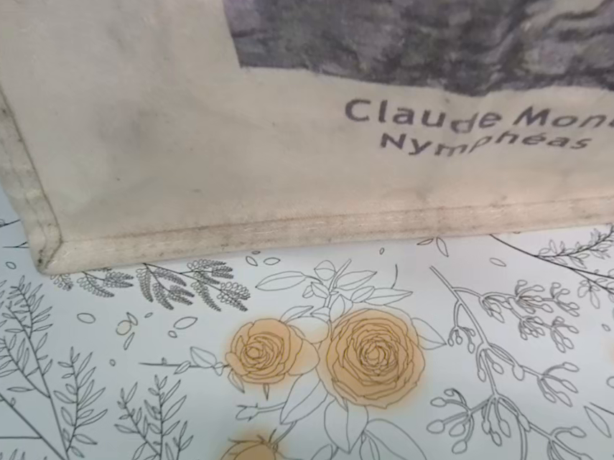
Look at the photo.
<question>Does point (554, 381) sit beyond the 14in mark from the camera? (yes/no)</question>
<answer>No</answer>
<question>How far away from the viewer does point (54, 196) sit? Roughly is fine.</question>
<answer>7in</answer>
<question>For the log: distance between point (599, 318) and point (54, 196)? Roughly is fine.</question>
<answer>8in</answer>
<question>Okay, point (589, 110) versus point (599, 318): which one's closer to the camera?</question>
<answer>Point (589, 110)</answer>
